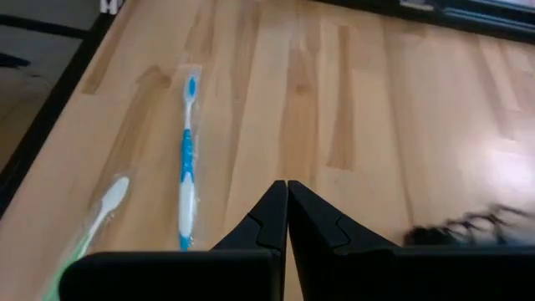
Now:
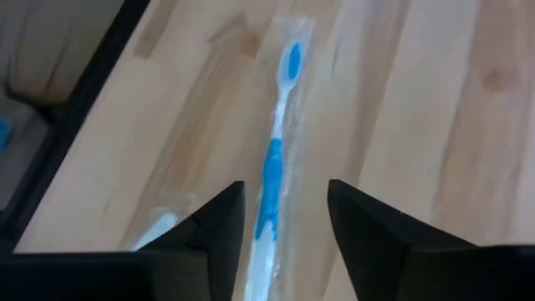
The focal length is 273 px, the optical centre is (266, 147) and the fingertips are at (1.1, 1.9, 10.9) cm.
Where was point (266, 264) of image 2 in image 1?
[190, 195]
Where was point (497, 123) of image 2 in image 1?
[304, 110]
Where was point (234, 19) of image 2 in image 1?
[151, 68]
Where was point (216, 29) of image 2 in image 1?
[140, 75]
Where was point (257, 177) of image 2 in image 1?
[177, 150]
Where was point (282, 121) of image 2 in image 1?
[189, 118]
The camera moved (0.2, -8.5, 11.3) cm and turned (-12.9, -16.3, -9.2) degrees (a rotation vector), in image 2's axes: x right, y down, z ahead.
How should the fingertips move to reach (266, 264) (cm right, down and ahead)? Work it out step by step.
In image 1: (190, 195)
Lens distortion: small
With the camera's turn undone = (190, 195) rotated by (12.9, 16.3, 9.2) degrees = (268, 126)
Parallax in y = 126 - 264 = -138 px
Pixels from centre = 126 - 147 = -21 px
Depth = (focal length × move down - pixels from centre × move ahead) / parallax = (273 × (-8.5) - (-21) × 11.3) / (-138) = (-2320.5 - (-237.3)) / (-138) = -2083.2 / (-138) = 15.1 cm
Right of the camera = (x - centre x) × depth / focal length = (266 - 266) × 15.1 / 273 = 0.0 cm
Down from the camera = (y - centre y) × depth / focal length = (264 - 147) × 15.1 / 273 = 6.5 cm
From the fingertips = (right, down, depth) - fingertips = (0.0, 6.5, 15.1) - (1.1, 1.9, 10.9) = (-1.1, 4.6, 4.2) cm
Between the fingers? no
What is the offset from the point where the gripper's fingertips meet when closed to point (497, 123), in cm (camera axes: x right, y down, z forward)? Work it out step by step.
In image 1: (304, 110)
Lens distortion: small
With the camera's turn undone = (304, 110) rotated by (12.9, 16.3, 9.2) degrees = (406, 52)
Parallax in x = 406 - 497 = -91 px
Pixels from centre = 406 - 266 = 140 px
Depth = (focal length × move right - pixels from centre × move ahead) / parallax = (273 × 0.2 - 140 × 11.3) / (-91) = (54.6 - 1582) / (-91) = -1527.4 / (-91) = 16.8 cm
Right of the camera ≈ 14.5 cm
Down from the camera ≈ -1.5 cm
From the fingertips = (right, down, depth) - fingertips = (14.5, -1.5, 16.8) - (1.1, 1.9, 10.9) = (13.4, -3.4, 5.9) cm
Between the fingers? no
